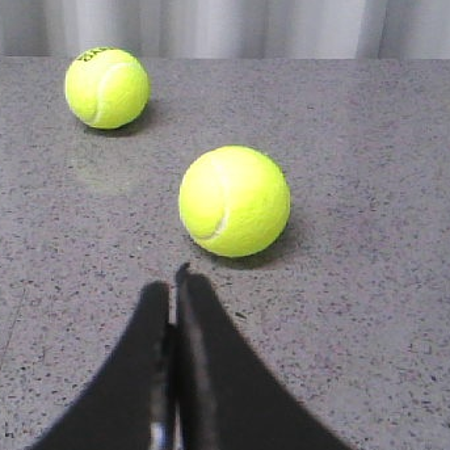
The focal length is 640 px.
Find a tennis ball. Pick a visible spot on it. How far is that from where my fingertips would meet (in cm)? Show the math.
Where the fingertips would meet: at (177, 326), depth ≈ 11.7 cm
Tennis ball: at (235, 190), depth ≈ 36.4 cm
Forward = object depth - fingertip depth = 36.4 - 11.7 = 24.7 cm
Right of the fingertips ≈ 3.4 cm
Down from the fingertips ≈ -1.0 cm
Distance = sqrt(forward^2 + right^2 + down^2) = sqrt(24.7^2 + 3.4^2 + (-1.0)^2) = 25.0 cm
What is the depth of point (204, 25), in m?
0.677
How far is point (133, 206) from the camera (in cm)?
44.4
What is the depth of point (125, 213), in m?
0.436
